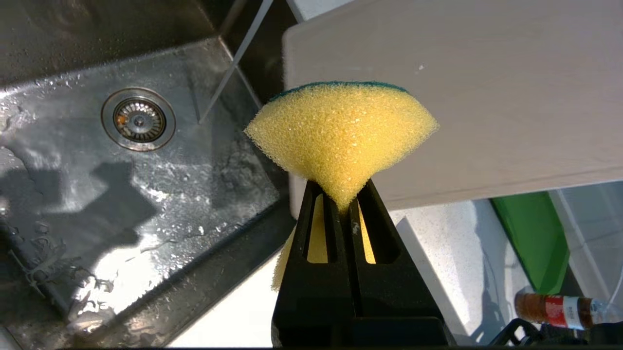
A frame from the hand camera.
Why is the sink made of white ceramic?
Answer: The sink isn't white ceramic; it looks like grey stainless steel.
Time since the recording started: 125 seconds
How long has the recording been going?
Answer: 125 seconds
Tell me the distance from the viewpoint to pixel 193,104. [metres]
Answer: 0.47 metres
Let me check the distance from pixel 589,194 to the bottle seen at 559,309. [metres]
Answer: 0.35 metres
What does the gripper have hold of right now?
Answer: a yellow sponge
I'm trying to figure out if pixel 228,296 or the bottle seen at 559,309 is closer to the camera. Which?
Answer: Pixel 228,296
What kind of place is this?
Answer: a kitchen sink and counter
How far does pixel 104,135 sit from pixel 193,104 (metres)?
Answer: 0.12 metres
